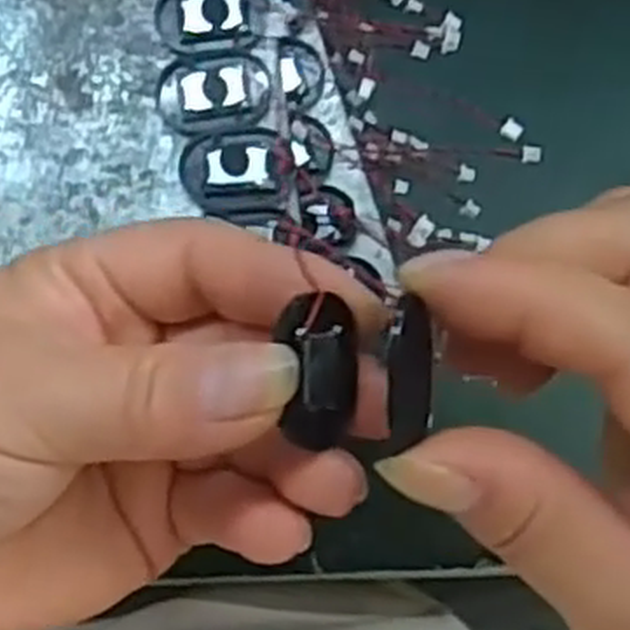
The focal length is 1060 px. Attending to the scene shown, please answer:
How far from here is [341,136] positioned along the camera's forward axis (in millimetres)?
282

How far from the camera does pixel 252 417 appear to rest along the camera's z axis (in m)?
0.183

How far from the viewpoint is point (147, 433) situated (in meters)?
0.189

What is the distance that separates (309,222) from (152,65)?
0.183ft

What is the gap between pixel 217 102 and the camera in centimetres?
26.7

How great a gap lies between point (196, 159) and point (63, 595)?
110 mm

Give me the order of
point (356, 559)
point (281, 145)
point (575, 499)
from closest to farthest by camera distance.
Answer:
1. point (575, 499)
2. point (281, 145)
3. point (356, 559)

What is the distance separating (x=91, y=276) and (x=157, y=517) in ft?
0.181

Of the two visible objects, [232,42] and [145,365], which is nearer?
[145,365]

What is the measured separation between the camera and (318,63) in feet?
0.926

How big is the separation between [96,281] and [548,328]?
9.4 centimetres

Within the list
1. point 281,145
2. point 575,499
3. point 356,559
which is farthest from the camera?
point 356,559

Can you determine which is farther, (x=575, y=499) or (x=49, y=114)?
(x=49, y=114)

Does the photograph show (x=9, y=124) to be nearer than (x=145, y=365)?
No

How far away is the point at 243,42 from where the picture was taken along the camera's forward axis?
27.1cm

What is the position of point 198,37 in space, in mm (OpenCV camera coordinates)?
(-29, -70, 271)

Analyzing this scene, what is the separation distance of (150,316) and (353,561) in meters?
0.141

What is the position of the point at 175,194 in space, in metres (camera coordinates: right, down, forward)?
(-0.035, -0.030, 0.268)

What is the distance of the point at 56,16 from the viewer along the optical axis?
0.275m

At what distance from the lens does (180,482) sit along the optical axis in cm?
23.1

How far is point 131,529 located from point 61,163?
0.097 meters

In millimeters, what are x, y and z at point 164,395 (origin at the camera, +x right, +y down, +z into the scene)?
(-27, 14, 190)

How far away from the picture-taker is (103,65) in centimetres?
27.3
